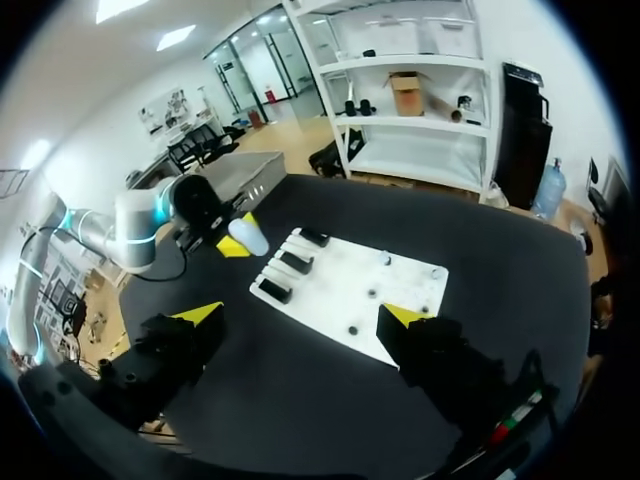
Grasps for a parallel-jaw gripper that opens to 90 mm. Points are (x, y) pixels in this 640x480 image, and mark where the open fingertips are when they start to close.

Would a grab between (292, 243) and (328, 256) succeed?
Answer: No

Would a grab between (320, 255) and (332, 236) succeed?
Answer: Yes

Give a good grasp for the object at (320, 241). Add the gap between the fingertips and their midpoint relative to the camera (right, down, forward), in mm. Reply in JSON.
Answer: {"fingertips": [[308, 255], [318, 228]], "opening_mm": 63, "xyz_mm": [11, 15, 388]}

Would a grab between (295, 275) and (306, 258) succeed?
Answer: Yes

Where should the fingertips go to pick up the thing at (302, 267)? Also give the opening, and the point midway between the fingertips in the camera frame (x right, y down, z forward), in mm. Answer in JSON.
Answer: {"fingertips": [[293, 276], [305, 256]], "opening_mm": 43, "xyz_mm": [-14, 56, 355]}

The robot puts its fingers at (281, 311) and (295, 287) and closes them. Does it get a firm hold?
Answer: Yes

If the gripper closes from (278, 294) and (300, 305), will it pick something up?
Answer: No

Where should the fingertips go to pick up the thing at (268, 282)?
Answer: [[271, 305], [285, 284]]

